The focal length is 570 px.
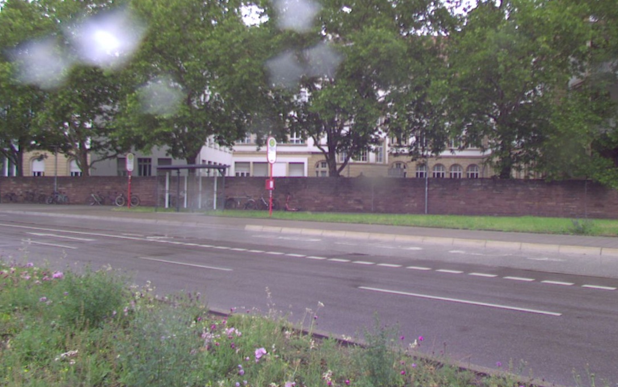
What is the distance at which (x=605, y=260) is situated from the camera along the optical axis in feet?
42.9

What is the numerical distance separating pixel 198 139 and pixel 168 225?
1165 cm

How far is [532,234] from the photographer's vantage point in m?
17.3

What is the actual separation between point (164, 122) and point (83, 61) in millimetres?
9759

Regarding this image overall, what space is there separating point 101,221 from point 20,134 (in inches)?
849

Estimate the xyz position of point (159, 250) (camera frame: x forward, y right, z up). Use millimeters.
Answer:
(14570, -3735, -1380)

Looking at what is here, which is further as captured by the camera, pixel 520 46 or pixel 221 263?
pixel 520 46

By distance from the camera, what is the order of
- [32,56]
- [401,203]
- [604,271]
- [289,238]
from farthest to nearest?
1. [32,56]
2. [401,203]
3. [289,238]
4. [604,271]

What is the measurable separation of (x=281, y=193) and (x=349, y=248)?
22.9 metres

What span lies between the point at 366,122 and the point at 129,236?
1748cm

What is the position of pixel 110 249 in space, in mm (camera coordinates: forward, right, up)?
(14955, -5071, -1388)

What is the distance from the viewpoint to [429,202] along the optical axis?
3564cm

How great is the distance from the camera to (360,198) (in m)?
36.9

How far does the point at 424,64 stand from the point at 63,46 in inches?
1050

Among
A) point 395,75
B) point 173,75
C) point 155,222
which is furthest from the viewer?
point 173,75

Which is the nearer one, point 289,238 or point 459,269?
point 459,269

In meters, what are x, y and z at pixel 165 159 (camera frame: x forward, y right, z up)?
(55.61, -13.81, 3.24)

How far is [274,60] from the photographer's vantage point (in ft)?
110

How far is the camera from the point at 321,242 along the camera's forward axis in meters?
17.7

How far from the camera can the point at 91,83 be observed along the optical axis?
39901 millimetres

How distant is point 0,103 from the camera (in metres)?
37.7

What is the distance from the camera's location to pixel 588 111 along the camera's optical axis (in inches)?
1340

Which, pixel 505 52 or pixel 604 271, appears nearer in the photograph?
pixel 604 271
